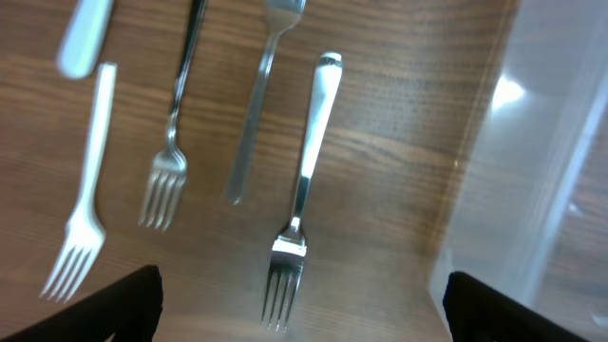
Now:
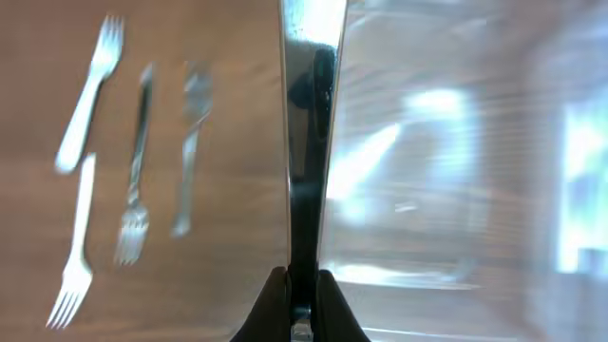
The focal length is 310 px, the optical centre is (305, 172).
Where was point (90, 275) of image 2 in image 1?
[102, 237]
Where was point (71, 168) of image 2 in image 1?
[81, 76]
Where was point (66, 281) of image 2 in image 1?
[71, 235]
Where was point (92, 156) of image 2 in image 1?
[111, 67]
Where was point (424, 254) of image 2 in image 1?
[571, 278]
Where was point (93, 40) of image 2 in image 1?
out of view
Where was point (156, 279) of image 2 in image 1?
[192, 254]
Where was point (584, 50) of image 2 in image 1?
out of view
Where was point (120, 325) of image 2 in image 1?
hidden
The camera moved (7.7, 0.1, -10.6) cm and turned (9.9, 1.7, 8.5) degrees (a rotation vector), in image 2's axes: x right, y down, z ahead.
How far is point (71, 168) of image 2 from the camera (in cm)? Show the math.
Same point in image 1: (81, 76)
Lens distortion: small
Corrected for the turn = (81, 76) rotated by (-9.9, -1.7, -8.5) degrees = (66, 165)
Shift in x = 66 - 71 = -5 px, too small to triangulate
Estimated depth ≈ 32.2 cm
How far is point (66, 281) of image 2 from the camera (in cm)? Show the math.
Same point in image 1: (71, 235)
Lens distortion: small
Corrected for the turn = (71, 235) rotated by (-9.9, -1.7, -8.5) degrees = (58, 334)
Shift in y = 334 - 281 = 53 px
Pixels from centre = 334 - 172 = 162 px
Depth = (focal length × move down - pixels from centre × move ahead) / shift = (310 × 0.1 - 162 × (-10.6)) / 53 = (31 - (-1717.2)) / 53 = 1748.2 / 53 = 33.0 cm
